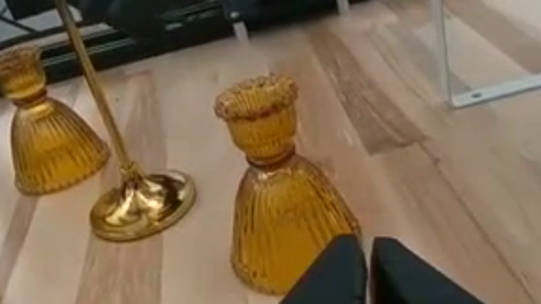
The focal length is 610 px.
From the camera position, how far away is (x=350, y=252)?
0.309 ft

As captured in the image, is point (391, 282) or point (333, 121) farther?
point (333, 121)

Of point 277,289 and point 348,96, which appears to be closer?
point 277,289

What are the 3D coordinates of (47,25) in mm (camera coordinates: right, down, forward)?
(-291, -167, 826)

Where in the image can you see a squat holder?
[280, 201]

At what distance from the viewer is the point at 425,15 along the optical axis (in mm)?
553

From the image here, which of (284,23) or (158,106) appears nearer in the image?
(158,106)

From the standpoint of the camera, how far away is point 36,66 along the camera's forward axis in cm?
42.5

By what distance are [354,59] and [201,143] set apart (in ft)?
0.500

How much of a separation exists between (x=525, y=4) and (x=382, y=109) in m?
0.201

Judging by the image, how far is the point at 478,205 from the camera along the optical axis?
0.311m

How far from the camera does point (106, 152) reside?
1.492 feet

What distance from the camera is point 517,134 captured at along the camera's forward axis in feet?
1.175

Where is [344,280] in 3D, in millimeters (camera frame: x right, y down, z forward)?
(10, 18, 83)

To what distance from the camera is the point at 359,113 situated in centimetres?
42.5

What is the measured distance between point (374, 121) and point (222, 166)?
106 millimetres

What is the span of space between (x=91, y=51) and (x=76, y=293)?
35.6cm

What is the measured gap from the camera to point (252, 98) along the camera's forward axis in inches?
10.53
